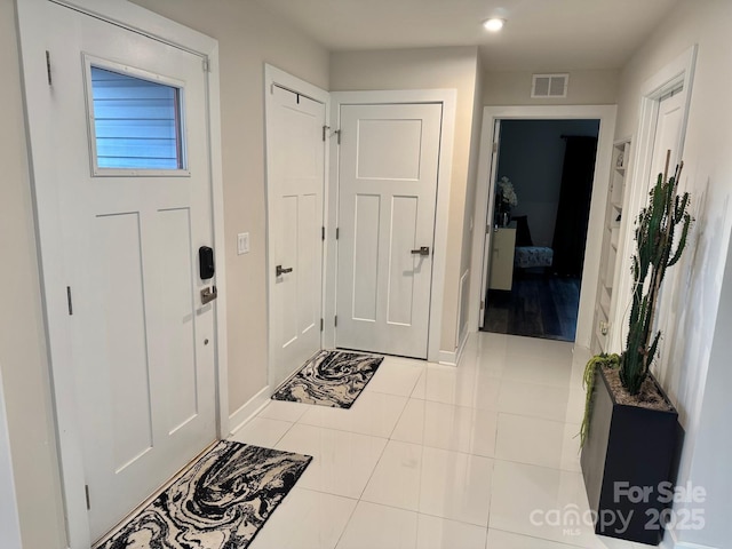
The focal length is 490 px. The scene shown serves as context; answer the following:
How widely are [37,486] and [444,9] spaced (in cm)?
290

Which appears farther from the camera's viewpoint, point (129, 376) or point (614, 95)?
point (614, 95)

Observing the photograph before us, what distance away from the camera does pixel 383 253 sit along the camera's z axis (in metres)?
3.99

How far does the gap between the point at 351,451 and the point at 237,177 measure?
63.8 inches

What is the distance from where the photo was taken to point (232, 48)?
2541 mm

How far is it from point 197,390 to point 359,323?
72.1 inches

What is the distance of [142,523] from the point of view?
208cm

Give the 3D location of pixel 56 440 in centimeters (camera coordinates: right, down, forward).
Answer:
(-110, 59, 174)

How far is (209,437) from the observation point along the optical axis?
268cm

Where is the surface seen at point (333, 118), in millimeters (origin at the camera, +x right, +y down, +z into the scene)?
(-256, -1226, 3857)

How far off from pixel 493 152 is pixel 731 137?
2815mm

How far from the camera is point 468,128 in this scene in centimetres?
362

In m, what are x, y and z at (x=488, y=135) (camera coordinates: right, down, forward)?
(1.11, -1.25, 4.42)

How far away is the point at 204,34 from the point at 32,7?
35.0 inches

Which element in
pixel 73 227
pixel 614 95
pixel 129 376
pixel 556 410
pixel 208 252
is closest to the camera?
pixel 73 227

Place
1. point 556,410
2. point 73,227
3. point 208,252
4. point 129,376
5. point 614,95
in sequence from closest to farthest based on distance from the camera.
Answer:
point 73,227 → point 129,376 → point 208,252 → point 556,410 → point 614,95

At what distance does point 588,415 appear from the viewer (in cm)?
247

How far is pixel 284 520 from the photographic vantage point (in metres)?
2.13

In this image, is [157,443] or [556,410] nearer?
[157,443]

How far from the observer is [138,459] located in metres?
2.16

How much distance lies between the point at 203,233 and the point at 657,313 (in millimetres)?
2282

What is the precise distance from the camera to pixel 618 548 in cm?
204
